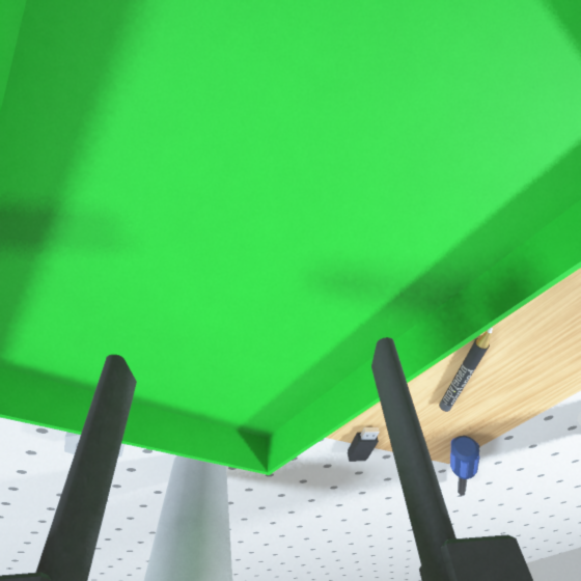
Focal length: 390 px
Operator: i need the depth for the cup at x=193, y=525
Robot: 28.5 cm
Operator: Depth-wise, the plug at x=363, y=444 or the pen at x=466, y=370: which comes first?
Robot: the pen
Operator: I'd like the distance from the camera to pixel x=480, y=426.
Robot: 33.7 cm
Operator: Please compare the tray at x=273, y=203 and the screwdriver at x=464, y=461 and say which is nearer to the camera.
Robot: the tray
Operator: what is distance of pixel x=196, y=431 to the camera
Robot: 28.6 cm
Operator: Which one is more in the foreground, pixel x=457, y=435 or pixel x=86, y=336?
Robot: pixel x=86, y=336
Operator: Nearer to camera: pixel x=121, y=82, or pixel x=249, y=422?
Robot: pixel x=121, y=82
Operator: Find the distance between pixel x=466, y=36 and the camera.
Robot: 13.3 cm
